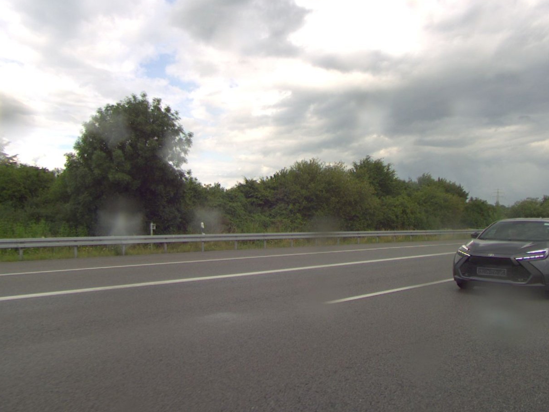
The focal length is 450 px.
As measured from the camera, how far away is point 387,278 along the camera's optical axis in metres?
11.3

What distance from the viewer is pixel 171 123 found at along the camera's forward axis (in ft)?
87.2

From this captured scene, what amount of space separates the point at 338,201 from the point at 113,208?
2167cm

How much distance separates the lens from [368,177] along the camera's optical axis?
51.9m

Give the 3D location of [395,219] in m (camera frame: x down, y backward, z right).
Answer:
(1.41, -51.64, 13.33)

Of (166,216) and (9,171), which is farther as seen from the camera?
(9,171)

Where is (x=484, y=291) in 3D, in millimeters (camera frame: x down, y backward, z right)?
(1649, -9386, 4162)

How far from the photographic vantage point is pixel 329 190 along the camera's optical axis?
4360cm

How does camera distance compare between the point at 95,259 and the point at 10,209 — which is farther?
the point at 10,209

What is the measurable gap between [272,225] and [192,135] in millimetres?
14109

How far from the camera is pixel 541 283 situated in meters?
8.92

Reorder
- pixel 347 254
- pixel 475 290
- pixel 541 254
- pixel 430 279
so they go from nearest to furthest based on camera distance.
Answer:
pixel 541 254
pixel 475 290
pixel 430 279
pixel 347 254

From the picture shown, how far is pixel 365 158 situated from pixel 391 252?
40274mm

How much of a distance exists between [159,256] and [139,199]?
42.1 ft

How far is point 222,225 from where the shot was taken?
3584 cm

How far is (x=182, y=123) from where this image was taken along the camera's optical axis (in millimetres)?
27149

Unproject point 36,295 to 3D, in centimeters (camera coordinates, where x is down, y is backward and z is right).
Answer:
(157, -779, -434)

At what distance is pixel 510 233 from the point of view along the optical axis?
11.4 metres

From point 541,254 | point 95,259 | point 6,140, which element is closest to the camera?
point 541,254

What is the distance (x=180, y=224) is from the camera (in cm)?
3255

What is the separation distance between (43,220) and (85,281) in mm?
20555

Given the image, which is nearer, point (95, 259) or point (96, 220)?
point (95, 259)

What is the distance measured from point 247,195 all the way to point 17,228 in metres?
23.3
